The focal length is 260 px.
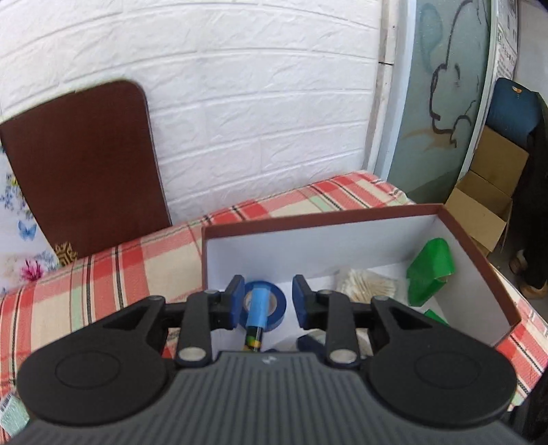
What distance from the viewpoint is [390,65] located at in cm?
45.3

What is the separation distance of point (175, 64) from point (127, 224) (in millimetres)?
243

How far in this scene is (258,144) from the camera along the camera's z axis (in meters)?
0.431

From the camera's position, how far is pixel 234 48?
1.017ft

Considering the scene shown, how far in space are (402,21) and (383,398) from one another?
649 millimetres

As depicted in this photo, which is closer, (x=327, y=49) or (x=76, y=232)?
(x=76, y=232)

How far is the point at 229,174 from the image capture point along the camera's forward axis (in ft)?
1.424

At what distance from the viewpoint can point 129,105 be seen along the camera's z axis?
0.265 m

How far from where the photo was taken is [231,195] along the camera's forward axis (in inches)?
18.08

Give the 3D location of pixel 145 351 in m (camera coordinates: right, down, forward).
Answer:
(-0.033, 0.035, 0.057)

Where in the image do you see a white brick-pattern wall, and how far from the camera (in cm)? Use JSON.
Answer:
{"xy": [257, 103], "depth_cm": 38.4}

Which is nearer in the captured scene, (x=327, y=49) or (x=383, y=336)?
(x=383, y=336)

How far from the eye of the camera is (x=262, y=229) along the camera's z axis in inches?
9.44

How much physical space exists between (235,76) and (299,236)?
0.260m

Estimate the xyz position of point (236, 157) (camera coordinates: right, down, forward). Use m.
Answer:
(-0.051, -0.107, 0.423)

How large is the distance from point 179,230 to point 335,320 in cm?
33.2

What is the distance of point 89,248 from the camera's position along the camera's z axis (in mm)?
327

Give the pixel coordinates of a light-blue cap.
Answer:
[255, 317]

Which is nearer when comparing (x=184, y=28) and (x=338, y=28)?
(x=184, y=28)
